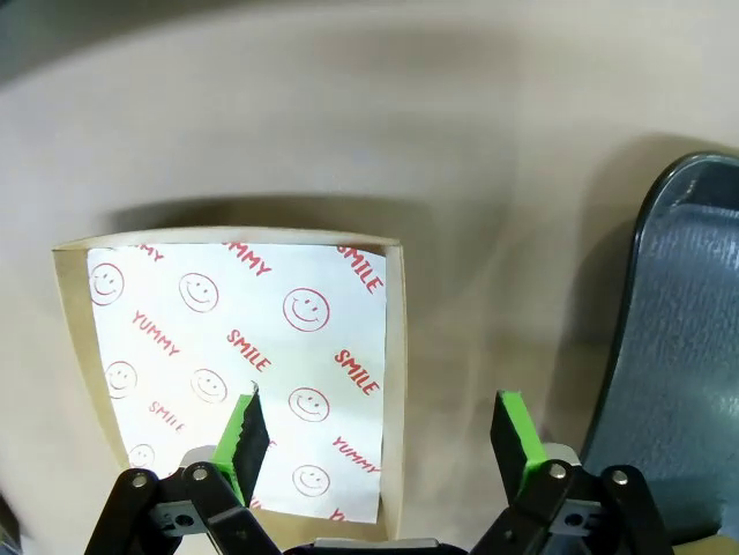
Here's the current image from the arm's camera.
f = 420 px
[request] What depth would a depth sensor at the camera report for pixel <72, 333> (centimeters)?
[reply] 13.5 cm
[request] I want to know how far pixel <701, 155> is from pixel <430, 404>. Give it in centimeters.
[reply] 13.3 cm
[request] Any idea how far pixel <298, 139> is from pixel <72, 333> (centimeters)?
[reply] 11.6 cm
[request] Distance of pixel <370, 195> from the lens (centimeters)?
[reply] 13.6 cm
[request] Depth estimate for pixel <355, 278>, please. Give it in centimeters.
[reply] 14.1 cm
